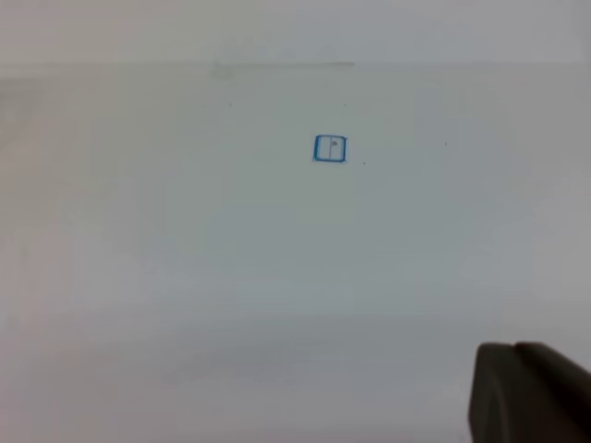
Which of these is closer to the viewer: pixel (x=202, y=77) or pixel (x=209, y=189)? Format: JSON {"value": "pixel (x=209, y=189)"}
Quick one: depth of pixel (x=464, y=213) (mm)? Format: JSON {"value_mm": 439}
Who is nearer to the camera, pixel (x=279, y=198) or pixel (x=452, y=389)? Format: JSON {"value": "pixel (x=452, y=389)"}
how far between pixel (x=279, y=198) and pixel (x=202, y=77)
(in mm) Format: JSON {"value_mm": 173}
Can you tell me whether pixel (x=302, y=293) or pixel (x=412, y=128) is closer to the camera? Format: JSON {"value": "pixel (x=302, y=293)"}
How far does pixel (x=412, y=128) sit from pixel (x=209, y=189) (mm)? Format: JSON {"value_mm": 188}
